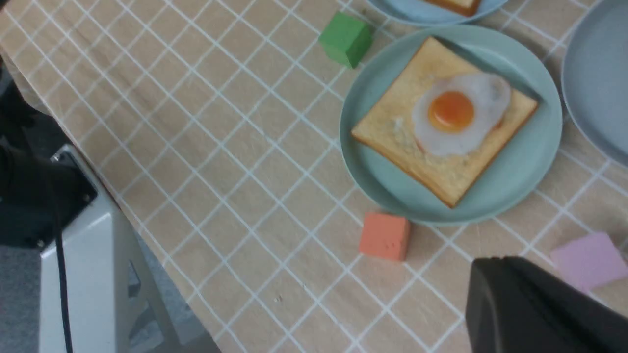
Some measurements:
Is the point at <481, 142> more than 190 millimeters from where the picture was taken?
Answer:
Yep
please estimate depth for the point at <419, 293>
Answer in mm. Number only.
Answer:
378
nearer the camera? the point at <292, 117> or the point at <597, 97>
Answer:
point at <597, 97>
Report the depth value at the point at <535, 288>. Answer in mm. Number only.
Answer:
86
Do you think the point at <496, 83> or the point at <58, 340> is closer to the camera?
Answer:
point at <496, 83>
